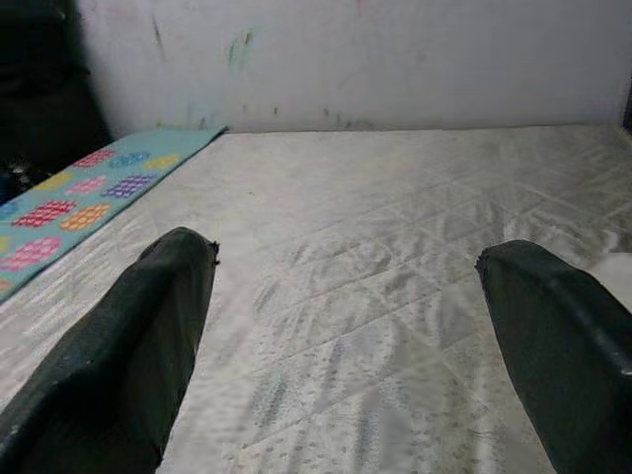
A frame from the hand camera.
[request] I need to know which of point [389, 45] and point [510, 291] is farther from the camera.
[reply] point [389, 45]
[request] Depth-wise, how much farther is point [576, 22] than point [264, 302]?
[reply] 29.8cm
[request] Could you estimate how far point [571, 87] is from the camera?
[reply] 106.1cm
